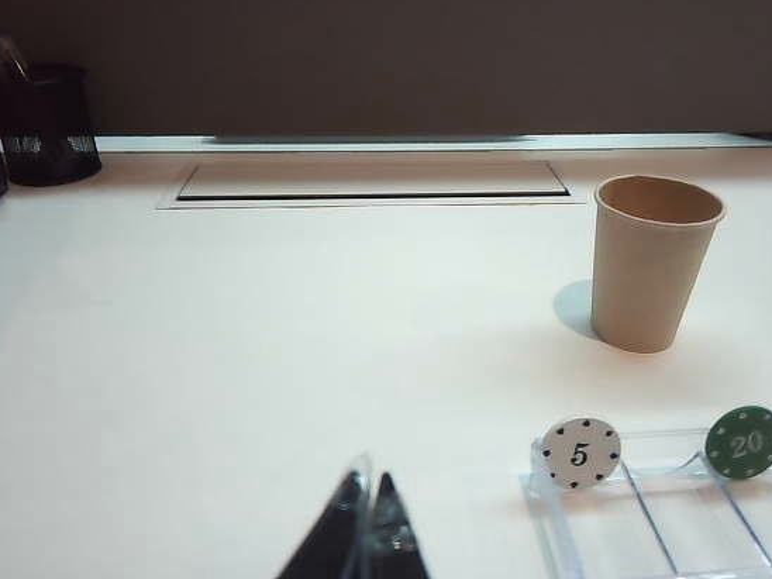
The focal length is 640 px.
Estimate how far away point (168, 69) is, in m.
0.66
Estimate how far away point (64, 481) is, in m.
0.30
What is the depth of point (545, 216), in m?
0.58
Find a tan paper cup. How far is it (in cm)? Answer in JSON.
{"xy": [651, 262], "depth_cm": 36.2}
